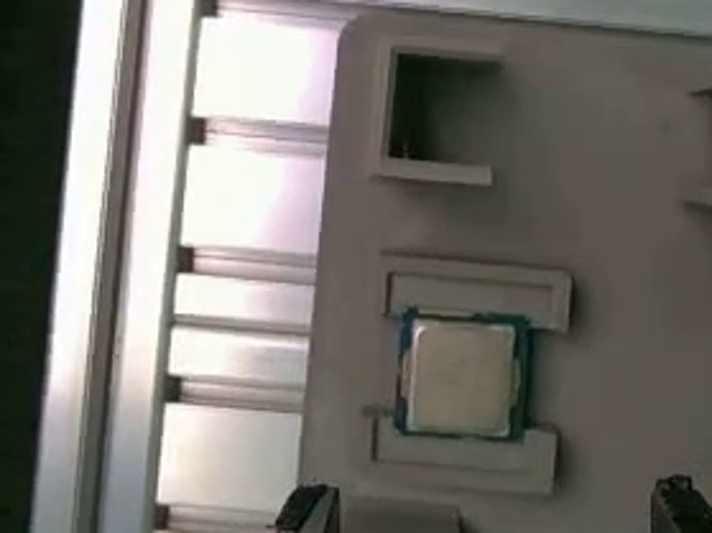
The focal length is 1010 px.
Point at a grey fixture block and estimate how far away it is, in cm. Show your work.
Pixel: (532, 294)
Edge pixels: (386, 284), (569, 302)
Span in pixels = √((569 − 386)² + (302 − 284)²) = 184 px
Physical span ≈ 5.4 cm
Distance = focal length × physical span / span in pixels = 1010 × 5.4 / 184 = 29.6 cm
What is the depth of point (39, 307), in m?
1.147
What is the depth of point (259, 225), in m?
0.312
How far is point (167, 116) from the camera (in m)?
0.312
